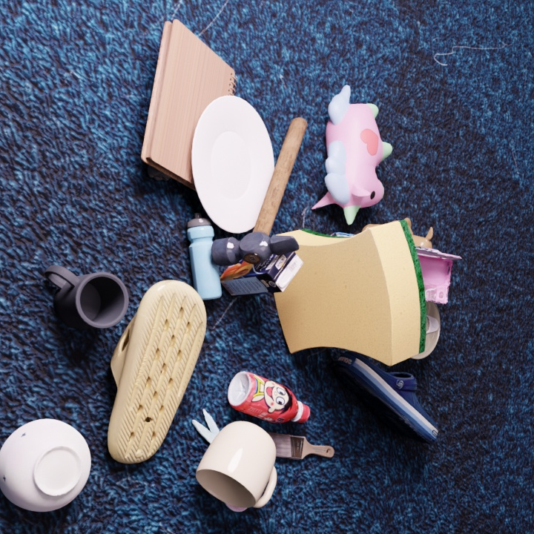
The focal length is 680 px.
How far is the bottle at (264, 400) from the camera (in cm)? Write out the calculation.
Opposite edges: (228, 385), (310, 415)
True span ≈ 13.5 cm
Span in pixels = √((310 − 228)² + (415 − 385)²) = 87 px
Distance = focal length × true span ÷ span in pixels = 680 × 13.5 ÷ 87 = 105.5 cm
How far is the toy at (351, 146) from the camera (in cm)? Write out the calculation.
Opposite edges: (365, 103), (347, 224)
True span ≈ 21.2 cm
Span in pixels = √((365 − 347)² + (224 − 103)²) = 122 px
Distance = focal length × true span ÷ span in pixels = 680 × 21.2 ÷ 122 = 118.2 cm
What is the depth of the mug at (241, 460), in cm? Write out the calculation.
Opposite edges: (237, 420), (237, 510)
True span ≈ 12.9 cm
Span in pixels = 510 − 420 = 90 px
Distance = focal length × true span ÷ span in pixels = 680 × 12.9 ÷ 90 = 97.5 cm
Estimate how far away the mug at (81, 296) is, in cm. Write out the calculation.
Opposite edges: (54, 296), (128, 296)
True span ≈ 9.6 cm
Span in pixels = 128 − 54 = 74 px
Distance = focal length × true span ÷ span in pixels = 680 × 9.6 ÷ 74 = 88.2 cm
